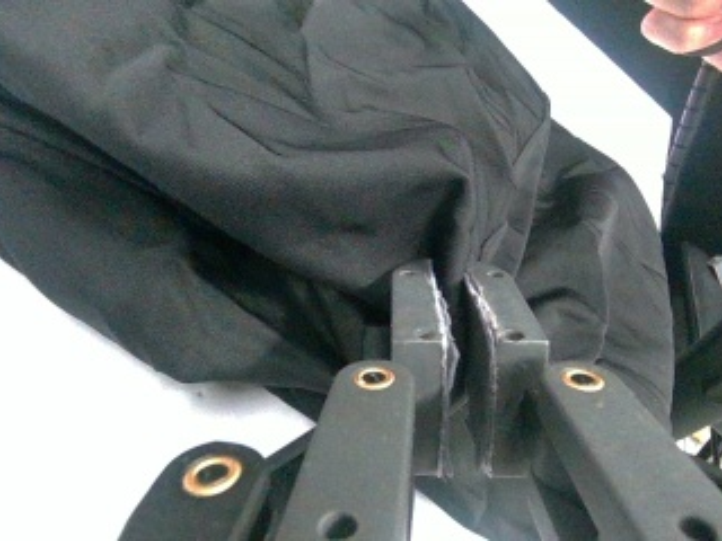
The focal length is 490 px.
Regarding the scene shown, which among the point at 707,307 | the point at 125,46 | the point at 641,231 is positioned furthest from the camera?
the point at 707,307

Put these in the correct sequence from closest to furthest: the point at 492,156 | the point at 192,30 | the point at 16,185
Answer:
the point at 16,185, the point at 192,30, the point at 492,156

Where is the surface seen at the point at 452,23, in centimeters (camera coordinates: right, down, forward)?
(4.3, -11.5, 22.3)

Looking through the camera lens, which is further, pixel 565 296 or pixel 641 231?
pixel 641 231

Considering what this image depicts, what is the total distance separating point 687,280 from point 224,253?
3.110 feet

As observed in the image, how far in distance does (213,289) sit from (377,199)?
0.133ft

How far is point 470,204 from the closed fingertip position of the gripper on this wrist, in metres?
0.025

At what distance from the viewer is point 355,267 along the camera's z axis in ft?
0.359

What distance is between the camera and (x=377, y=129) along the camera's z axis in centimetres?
16.1

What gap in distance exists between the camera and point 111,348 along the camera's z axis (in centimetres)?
8.5

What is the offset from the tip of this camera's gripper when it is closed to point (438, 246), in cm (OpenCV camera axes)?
(-0.1, -1.3, 0.5)

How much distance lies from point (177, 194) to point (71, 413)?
45 millimetres

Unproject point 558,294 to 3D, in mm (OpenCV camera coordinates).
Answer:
(71, 8, 169)

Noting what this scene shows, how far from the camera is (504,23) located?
0.963 ft

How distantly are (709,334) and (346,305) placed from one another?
38.3cm

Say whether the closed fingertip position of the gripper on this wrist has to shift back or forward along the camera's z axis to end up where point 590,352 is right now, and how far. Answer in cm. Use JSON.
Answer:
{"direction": "forward", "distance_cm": 4.3}

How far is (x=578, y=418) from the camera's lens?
0.060 m

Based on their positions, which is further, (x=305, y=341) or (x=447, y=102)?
(x=447, y=102)

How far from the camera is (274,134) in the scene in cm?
12.8

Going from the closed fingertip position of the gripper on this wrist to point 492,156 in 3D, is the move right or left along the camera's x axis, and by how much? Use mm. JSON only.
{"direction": "right", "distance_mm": 32}

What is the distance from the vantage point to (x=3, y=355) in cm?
9.5

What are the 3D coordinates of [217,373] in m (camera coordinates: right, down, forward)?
(-0.025, 0.018, 0.089)

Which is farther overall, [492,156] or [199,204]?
[492,156]

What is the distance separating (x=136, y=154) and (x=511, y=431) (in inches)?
3.34

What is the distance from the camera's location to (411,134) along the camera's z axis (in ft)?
0.456

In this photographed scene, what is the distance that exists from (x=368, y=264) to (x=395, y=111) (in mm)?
88

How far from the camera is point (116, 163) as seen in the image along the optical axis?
0.323ft
